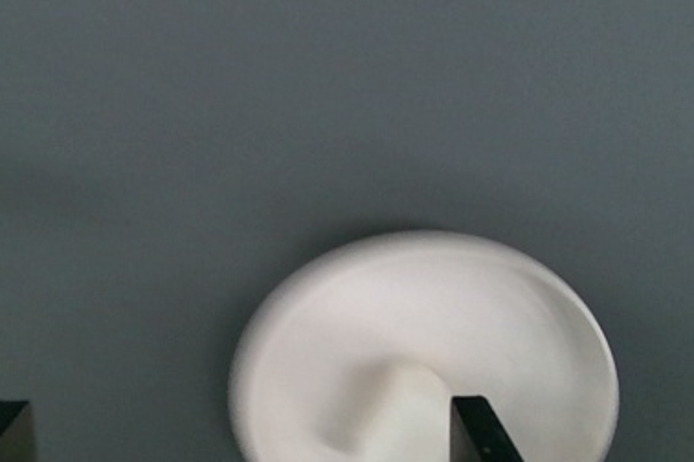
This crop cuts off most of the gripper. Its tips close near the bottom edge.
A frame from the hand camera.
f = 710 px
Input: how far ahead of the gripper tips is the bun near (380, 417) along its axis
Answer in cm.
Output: 23.1 centimeters
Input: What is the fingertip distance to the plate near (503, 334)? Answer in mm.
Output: 255 millimeters
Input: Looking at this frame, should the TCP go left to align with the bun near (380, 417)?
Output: nope
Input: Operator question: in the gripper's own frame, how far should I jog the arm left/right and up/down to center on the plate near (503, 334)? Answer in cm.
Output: 12.6 centimeters right, 4.3 centimeters down
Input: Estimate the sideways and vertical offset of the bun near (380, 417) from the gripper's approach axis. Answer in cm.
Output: 6.1 centimeters right, 9.5 centimeters down
